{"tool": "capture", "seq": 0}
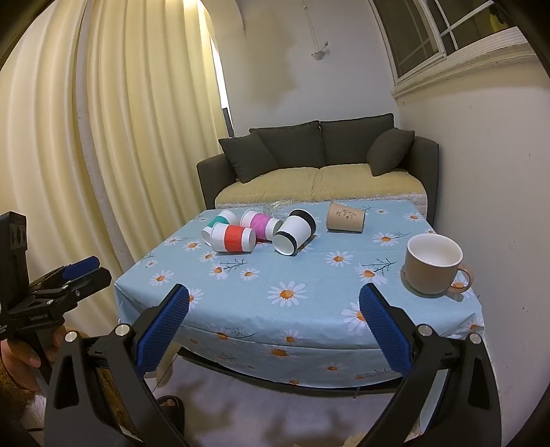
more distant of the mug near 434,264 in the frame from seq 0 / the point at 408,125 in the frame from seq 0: The point at 408,125 in the frame from seq 0
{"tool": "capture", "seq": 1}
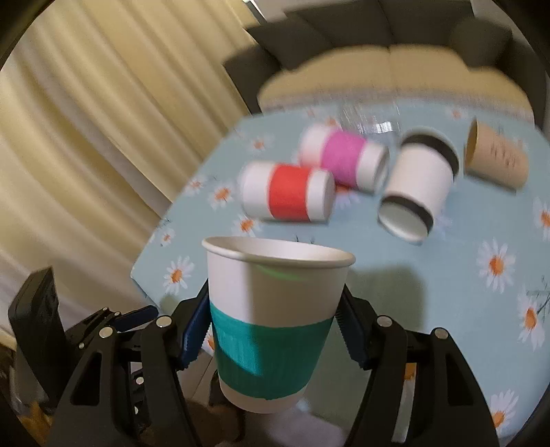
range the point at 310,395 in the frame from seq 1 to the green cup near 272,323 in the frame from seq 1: 128 mm
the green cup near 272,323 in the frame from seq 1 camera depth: 71 mm
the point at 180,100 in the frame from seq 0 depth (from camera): 1176 mm
